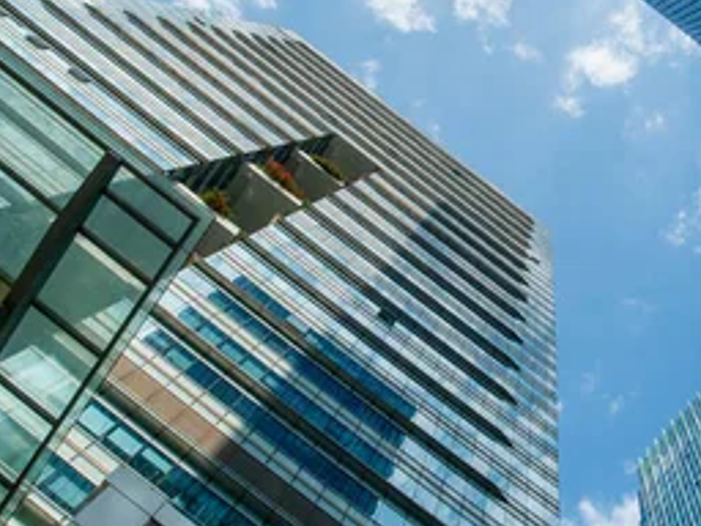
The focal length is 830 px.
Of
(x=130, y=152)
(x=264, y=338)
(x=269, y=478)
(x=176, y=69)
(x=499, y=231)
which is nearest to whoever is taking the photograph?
(x=130, y=152)

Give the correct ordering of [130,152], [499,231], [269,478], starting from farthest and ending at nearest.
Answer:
1. [499,231]
2. [269,478]
3. [130,152]

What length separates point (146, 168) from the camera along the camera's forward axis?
8669mm

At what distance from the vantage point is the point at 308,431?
2358 centimetres

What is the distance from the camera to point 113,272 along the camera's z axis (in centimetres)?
881

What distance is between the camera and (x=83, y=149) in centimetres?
826

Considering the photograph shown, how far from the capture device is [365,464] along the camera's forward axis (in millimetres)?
23990

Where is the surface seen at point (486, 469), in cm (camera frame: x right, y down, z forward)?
(469, 697, 2828)

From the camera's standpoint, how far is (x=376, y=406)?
2691cm

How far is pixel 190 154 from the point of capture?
1184 inches

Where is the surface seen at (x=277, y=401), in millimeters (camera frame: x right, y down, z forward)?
(-1874, 3744, 23535)

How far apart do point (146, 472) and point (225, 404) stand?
394cm

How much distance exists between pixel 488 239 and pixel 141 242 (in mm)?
46939

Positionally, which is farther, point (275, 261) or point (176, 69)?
point (176, 69)

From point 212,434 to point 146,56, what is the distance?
2289 centimetres

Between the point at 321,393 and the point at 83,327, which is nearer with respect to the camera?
the point at 83,327

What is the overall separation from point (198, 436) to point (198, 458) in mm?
702

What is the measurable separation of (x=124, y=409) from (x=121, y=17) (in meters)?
27.6

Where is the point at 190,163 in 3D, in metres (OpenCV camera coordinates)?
(-5.35, -3.48, 29.22)

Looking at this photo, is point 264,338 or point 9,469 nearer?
point 9,469

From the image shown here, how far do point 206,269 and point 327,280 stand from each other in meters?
6.06

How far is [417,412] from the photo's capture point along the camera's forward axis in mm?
28311

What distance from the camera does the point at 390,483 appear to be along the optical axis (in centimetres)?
2393
